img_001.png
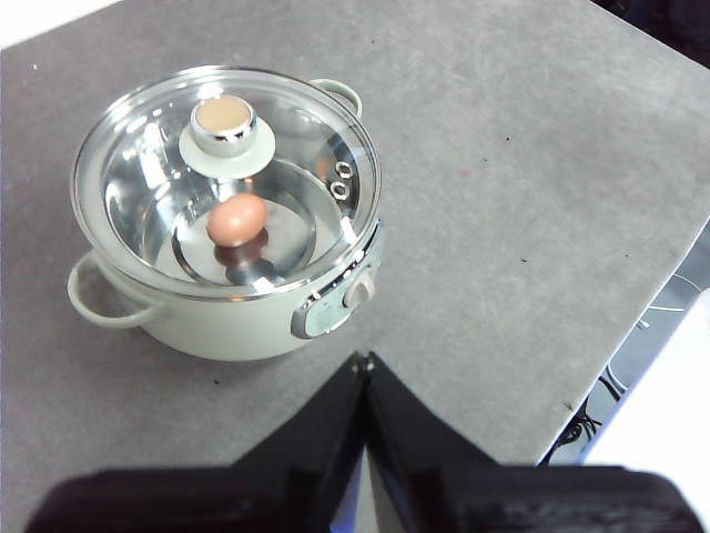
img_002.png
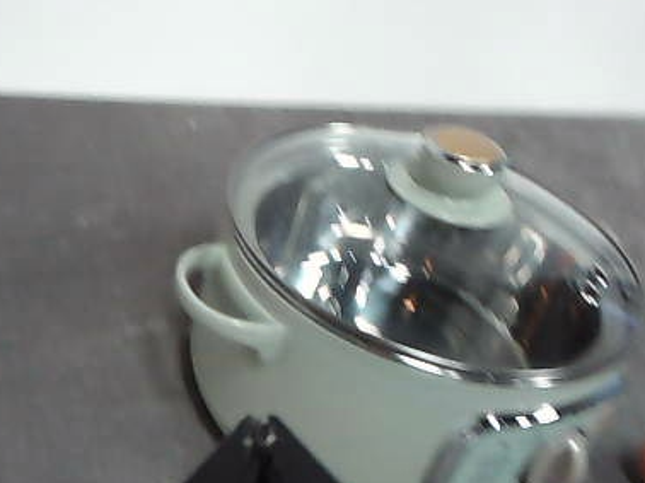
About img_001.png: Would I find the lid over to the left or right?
Left.
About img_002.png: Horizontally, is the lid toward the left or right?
Right.
